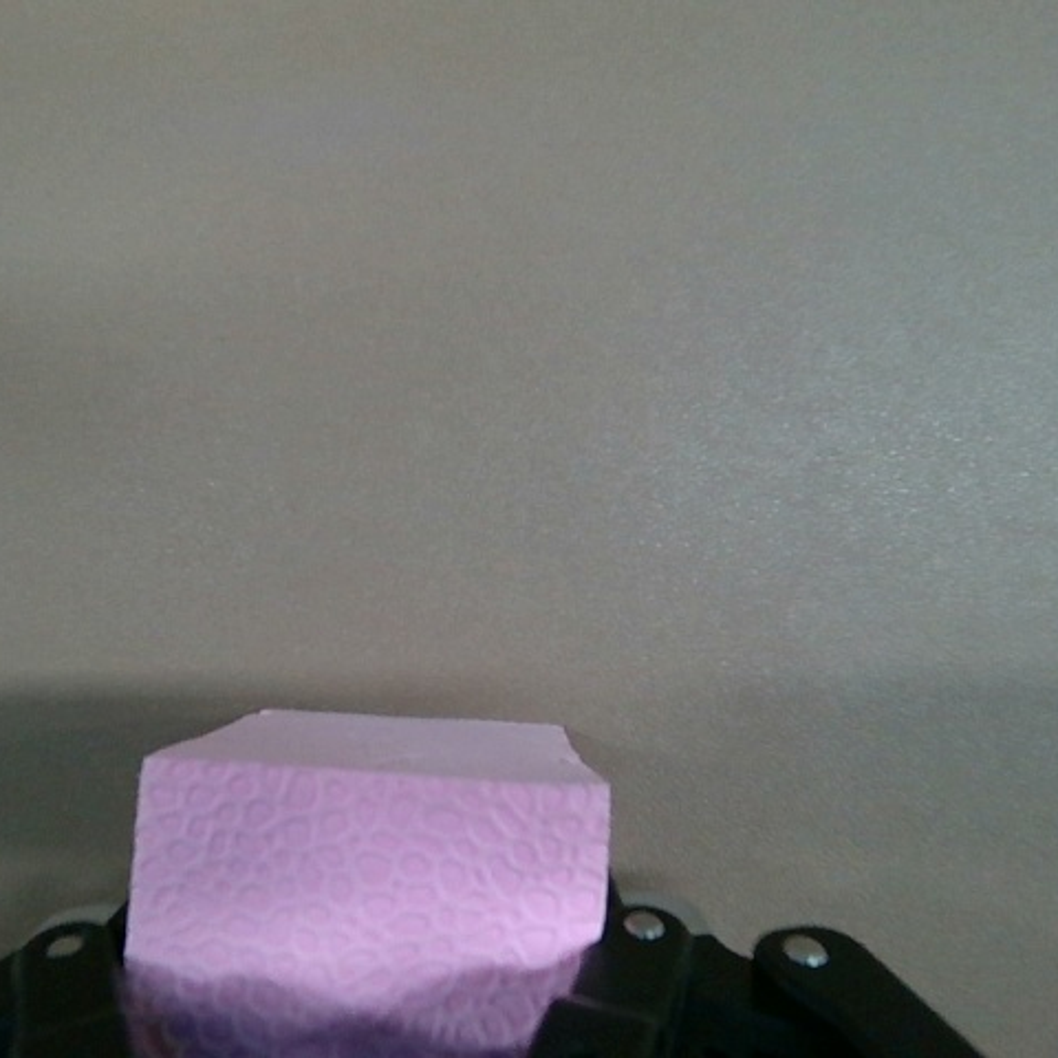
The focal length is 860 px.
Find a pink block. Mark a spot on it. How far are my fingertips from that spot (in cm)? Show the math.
Where the fingertips would meet: at (392, 843), depth ≈ 16.4 cm
Pink block: at (362, 887), depth ≈ 10.4 cm
Ahead = object depth - fingertip depth = 10.4 - 16.4 = -6.0 cm
Right of the fingertips ≈ 0.0 cm
Down from the fingertips ≈ -1.6 cm
Total distance = √(ahead² + right² + down²) = √((-6.0)² + 0.0² + (-1.6)²) = 6.2 cm
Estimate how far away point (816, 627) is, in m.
0.166
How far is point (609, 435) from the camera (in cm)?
17.3
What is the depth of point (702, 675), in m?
0.167
